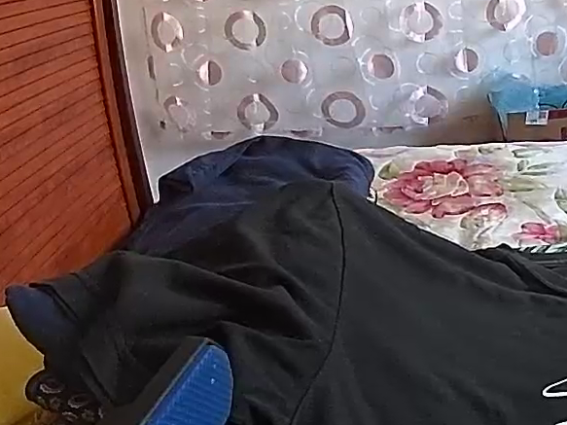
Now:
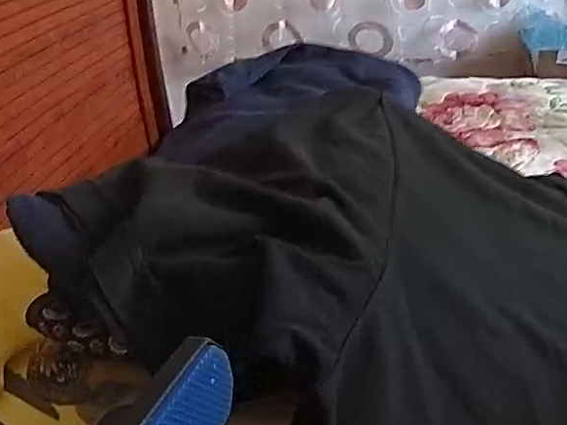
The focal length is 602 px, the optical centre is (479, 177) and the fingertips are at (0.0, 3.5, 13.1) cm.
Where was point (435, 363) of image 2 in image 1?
out of view
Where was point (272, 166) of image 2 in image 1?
[234, 257]
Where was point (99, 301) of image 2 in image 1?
[89, 376]
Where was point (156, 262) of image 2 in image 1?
[135, 343]
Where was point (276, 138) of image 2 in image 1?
[238, 230]
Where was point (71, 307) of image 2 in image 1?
[65, 383]
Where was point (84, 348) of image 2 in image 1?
[77, 418]
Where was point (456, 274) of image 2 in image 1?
[404, 347]
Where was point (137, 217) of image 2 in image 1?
[118, 306]
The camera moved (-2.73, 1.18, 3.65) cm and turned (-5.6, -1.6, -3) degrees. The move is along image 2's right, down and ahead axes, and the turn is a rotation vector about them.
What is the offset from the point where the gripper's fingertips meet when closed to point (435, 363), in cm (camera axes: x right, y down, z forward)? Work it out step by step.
Same point in image 1: out of view, so can't triangulate
Depth ~ 27.9 cm
Right of the camera ~ -2.1 cm
Down from the camera ~ 8.9 cm
Offset = (right, down, depth) - fingertips = (-2.1, 8.9, 27.9) - (0.0, 3.5, 13.1) = (-2.1, 5.4, 14.8) cm
Would the fingertips close on that exact spot? no
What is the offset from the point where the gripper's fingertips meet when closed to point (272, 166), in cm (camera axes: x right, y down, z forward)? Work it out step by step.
Same point in image 1: (234, 257)
Lens distortion: too large to triangulate
Depth ~ 29.1 cm
Right of the camera ~ -10.5 cm
Down from the camera ~ -0.6 cm
Offset = (right, down, depth) - fingertips = (-10.5, -0.6, 29.1) - (0.0, 3.5, 13.1) = (-10.5, -4.1, 16.0) cm
Would the fingertips close on that exact spot? no
